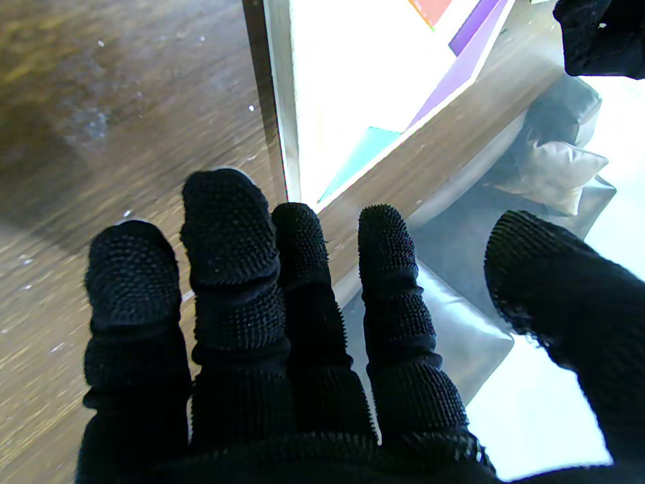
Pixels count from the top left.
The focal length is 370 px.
<question>Tell me how far into the scene point <444, 200> sits, measured from the camera. In inches, please. Tell me briefly.</question>
<answer>It's about 23.0 in away.</answer>
<question>How far is point <545, 385> to point <72, 104> in inches? Tell me briefly.</question>
<answer>22.2 in or so.</answer>
<question>Work out how far point <637, 136> is from the camera's viewpoint. In inches, please. Tell me briefly.</question>
<answer>The depth is 29.0 in.</answer>
<question>I'd like the distance from the camera to point <44, 29>. In inches, please. Tell me briefly.</question>
<answer>It's about 2.6 in away.</answer>
<question>Could you estimate how far point <534, 32> is from the camera in inches? Tell me briefly.</question>
<answer>It's about 13.3 in away.</answer>
